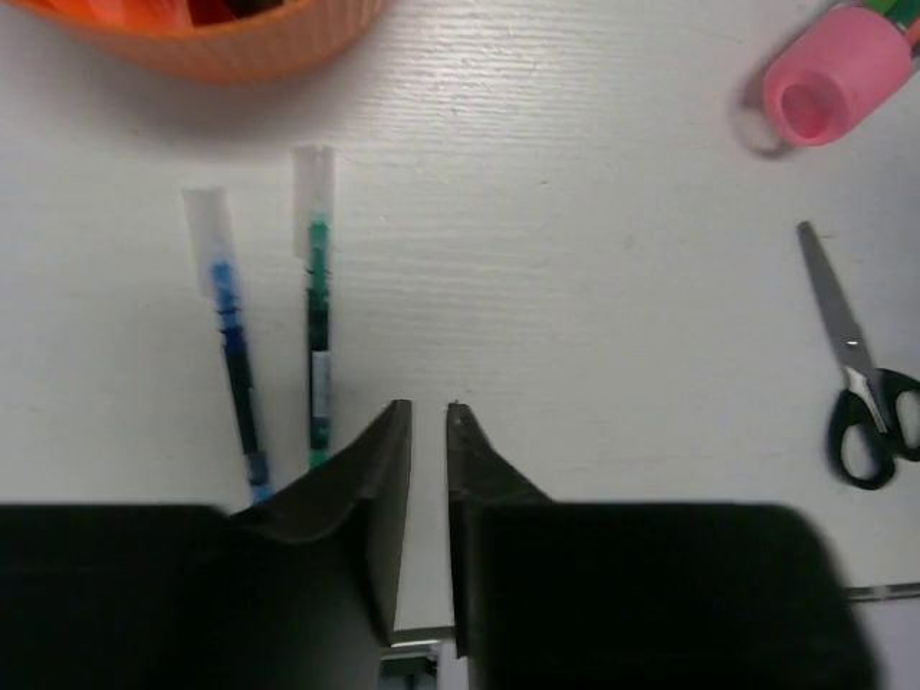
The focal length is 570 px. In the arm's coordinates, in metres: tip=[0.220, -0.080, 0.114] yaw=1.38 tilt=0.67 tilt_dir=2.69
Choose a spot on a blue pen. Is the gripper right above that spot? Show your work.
Blue pen: at (206, 204)
Going straight down, the gripper lands at: (392, 332)
Offset right in the image ≈ -0.073 m
Offset up in the image ≈ 0.055 m
Image right, in the arm's axes = (cos(yaw), sin(yaw)) = (cos(1.38), sin(1.38)) = (0.190, 0.982)
Image up, in the arm's axes = (-sin(yaw), cos(yaw)) = (-0.982, 0.190)
Move = offset right × image right + offset up × image up = -0.073 × (0.190, 0.982) + 0.055 × (-0.982, 0.190) = (-0.068, -0.061) m
Goal = tip + move = (0.220, -0.080) + (-0.068, -0.061) = (0.152, -0.141) m
Distance to move = √((-0.068)² + (-0.061)²) = 0.091 m
Lined up (within 0.02 m)? 0.091 ≥ 0.02, so no
